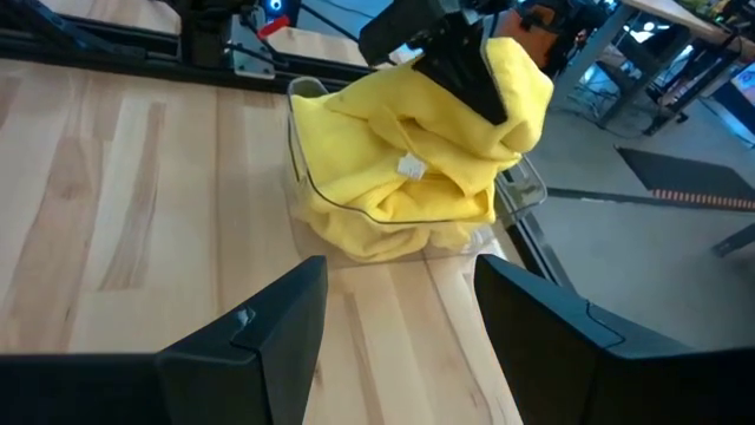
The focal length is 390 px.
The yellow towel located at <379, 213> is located 21.4 cm from the end effector's fingertips.
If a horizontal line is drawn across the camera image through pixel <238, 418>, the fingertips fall above it.
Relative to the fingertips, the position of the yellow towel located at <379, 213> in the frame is higher.
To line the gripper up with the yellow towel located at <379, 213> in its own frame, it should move 0.8 cm left and 6.0 cm down.
